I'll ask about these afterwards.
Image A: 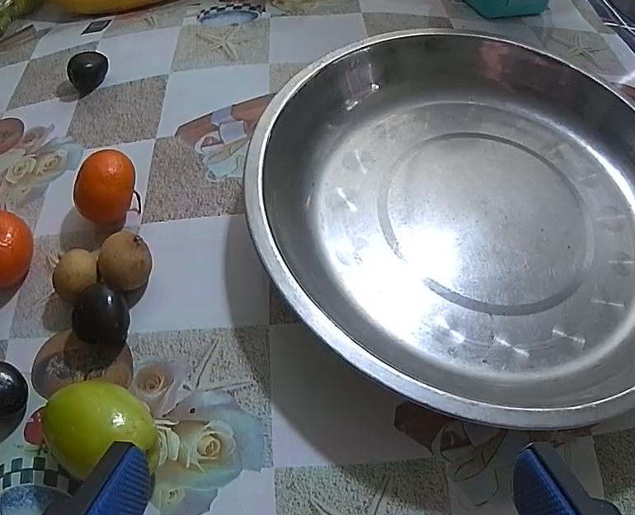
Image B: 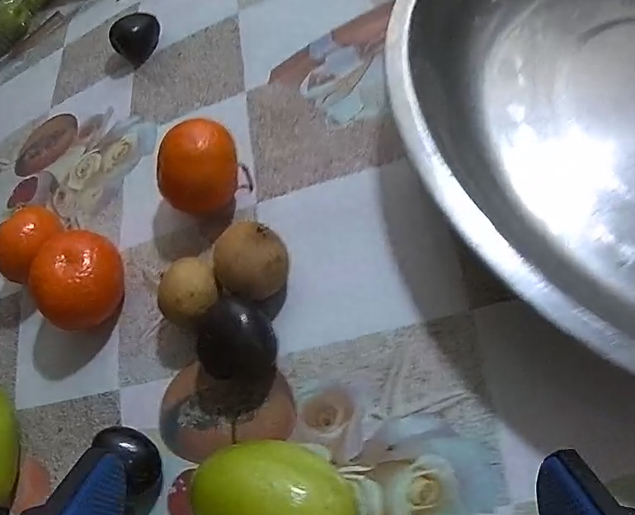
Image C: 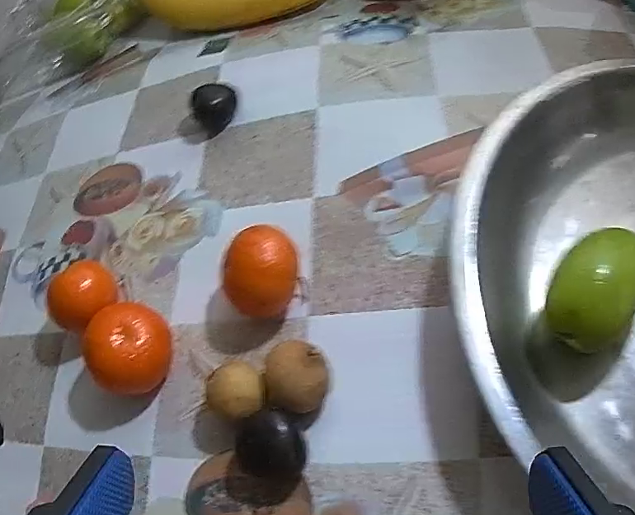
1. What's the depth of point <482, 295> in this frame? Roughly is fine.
about 6 inches
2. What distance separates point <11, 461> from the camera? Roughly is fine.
about 8 inches
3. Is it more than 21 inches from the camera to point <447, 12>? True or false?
false
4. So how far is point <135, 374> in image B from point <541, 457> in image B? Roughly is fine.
about 6 inches
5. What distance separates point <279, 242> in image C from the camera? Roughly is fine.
about 8 inches
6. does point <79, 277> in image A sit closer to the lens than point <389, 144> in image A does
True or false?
true
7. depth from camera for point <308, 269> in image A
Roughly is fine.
about 9 inches
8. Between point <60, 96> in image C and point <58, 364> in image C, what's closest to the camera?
point <58, 364> in image C
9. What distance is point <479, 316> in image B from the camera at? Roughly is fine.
about 6 inches
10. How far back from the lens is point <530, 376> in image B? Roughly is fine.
about 6 inches
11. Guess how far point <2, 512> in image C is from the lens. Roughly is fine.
about 8 inches
